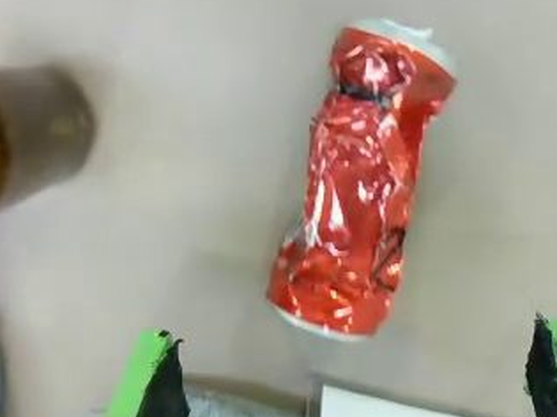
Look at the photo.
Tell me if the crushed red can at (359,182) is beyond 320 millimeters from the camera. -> No
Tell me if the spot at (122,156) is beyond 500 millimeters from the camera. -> No
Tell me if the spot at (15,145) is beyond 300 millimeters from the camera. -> No
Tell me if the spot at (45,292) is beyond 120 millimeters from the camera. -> Yes
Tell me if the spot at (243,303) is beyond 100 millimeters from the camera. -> Yes
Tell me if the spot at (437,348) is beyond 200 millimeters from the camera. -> Yes
